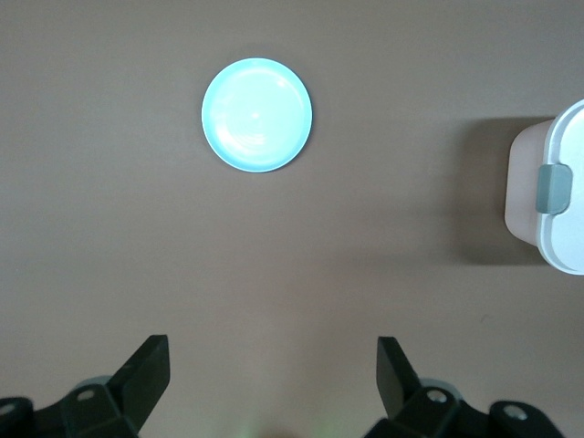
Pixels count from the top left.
Query: Determine the distance from the point at (200,256) to the point at (37,405). I need it in cm. Answer in a sentence.
Result: The straight-line distance between the point at (200,256) and the point at (37,405) is 46.7 cm.
Query: If I'm looking through this camera, how far away is the point at (212,158)? I need it in cm. Answer in a sentence.
Result: From where the picture was taken, the point at (212,158) is about 62.2 cm away.
Query: Depth reading at the point at (390,381)? I need it in cm. Answer in a sentence.
Result: The point at (390,381) sits 12.9 cm from the camera.
Query: More than 100 cm between the camera and the point at (37,405)?
Result: no
Query: Less than 30 cm between the lens and the point at (83,16)?
Result: no
Query: Could you work out the distance between the point at (515,294) and the point at (212,158)? I need it in cm. Answer in a sentence.
Result: The distance separating the point at (515,294) and the point at (212,158) is roughly 60.2 cm.
Query: In the actual world, the point at (83,16) is how far from the point at (264,411)? I need it in cm. Answer in a sentence.
Result: The real-world distance between the point at (83,16) and the point at (264,411) is approximately 78.6 cm.
Query: Depth reading at the point at (200,256)? I need it in cm. Answer in a sentence.
Result: The camera depth at the point at (200,256) is 65.1 cm.
